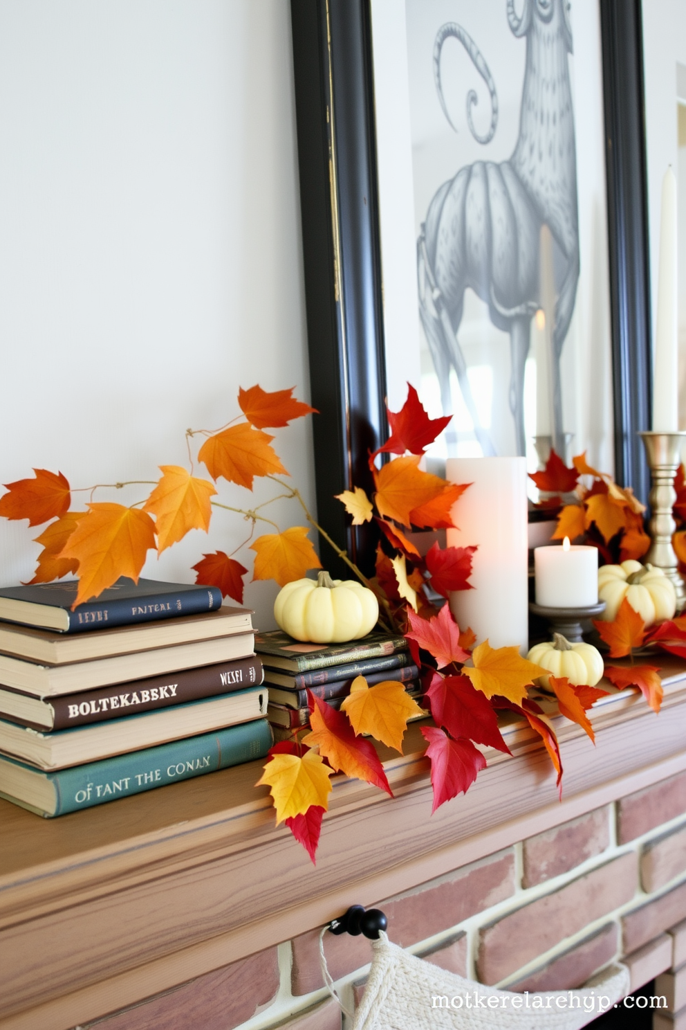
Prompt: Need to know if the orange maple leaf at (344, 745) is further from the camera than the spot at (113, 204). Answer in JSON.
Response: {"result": false}

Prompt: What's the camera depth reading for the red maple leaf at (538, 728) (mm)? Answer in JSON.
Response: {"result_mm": 899}

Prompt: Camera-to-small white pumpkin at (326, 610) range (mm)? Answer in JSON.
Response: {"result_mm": 919}

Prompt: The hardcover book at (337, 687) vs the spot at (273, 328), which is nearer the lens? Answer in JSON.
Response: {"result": "hardcover book at (337, 687)"}

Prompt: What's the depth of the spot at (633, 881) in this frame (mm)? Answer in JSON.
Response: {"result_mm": 1108}

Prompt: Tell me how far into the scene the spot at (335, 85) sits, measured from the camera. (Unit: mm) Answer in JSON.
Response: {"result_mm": 1044}

